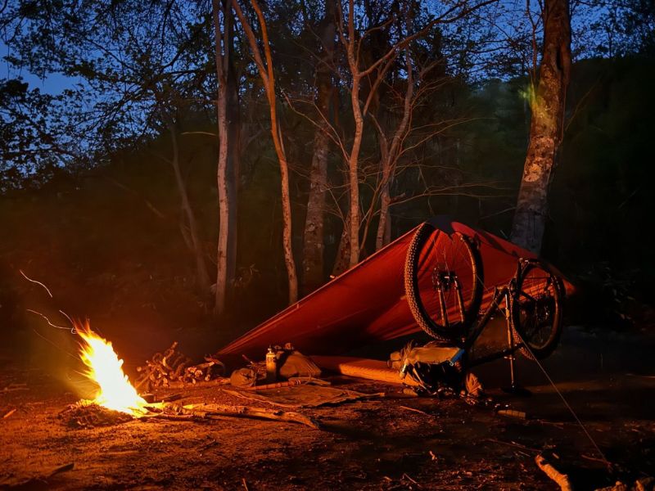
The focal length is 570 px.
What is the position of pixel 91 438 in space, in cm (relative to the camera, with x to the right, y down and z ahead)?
(-154, 126, 373)

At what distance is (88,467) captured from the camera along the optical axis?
312 centimetres

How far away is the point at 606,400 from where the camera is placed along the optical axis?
4.79 m

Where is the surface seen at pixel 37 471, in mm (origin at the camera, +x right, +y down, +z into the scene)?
(-1554, 1212, 3059)

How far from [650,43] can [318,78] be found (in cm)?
1250

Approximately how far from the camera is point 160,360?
5918 millimetres

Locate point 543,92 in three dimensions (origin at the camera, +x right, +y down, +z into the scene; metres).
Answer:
(2.93, -2.07, 7.75)

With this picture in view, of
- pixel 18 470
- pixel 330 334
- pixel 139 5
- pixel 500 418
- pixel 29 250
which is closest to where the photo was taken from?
pixel 18 470

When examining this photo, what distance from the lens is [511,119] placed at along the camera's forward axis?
2466cm

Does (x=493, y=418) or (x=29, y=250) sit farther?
(x=29, y=250)

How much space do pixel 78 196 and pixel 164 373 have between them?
15.0 m

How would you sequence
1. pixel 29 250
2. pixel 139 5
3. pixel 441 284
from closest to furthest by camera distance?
pixel 441 284
pixel 139 5
pixel 29 250

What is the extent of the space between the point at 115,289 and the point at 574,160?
1435cm

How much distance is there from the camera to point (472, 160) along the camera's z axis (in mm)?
22172

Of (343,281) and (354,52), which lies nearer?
(343,281)

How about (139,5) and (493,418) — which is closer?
(493,418)

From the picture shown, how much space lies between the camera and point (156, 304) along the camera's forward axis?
490 inches

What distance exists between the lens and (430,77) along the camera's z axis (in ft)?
39.1

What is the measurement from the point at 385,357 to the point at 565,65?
4661mm

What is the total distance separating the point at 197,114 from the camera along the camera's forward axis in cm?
1797

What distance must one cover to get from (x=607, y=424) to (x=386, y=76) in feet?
30.4

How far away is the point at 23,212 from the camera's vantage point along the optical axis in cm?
1905

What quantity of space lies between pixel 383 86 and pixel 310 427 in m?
9.72
